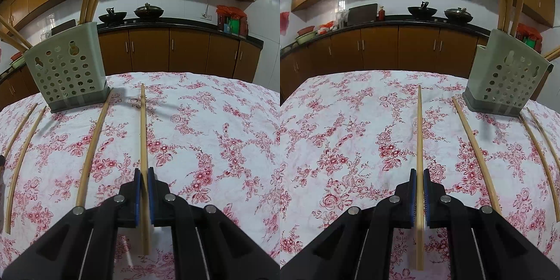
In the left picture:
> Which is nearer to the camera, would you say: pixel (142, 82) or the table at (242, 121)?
The table at (242, 121).
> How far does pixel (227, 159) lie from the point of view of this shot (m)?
Approx. 0.129 meters.
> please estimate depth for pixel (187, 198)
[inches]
Approx. 4.3 inches.
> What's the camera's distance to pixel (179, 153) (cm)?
Approx. 14.3 centimeters.
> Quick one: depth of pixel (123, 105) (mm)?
Approx. 210 millimeters.
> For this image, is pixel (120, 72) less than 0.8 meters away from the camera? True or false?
False.
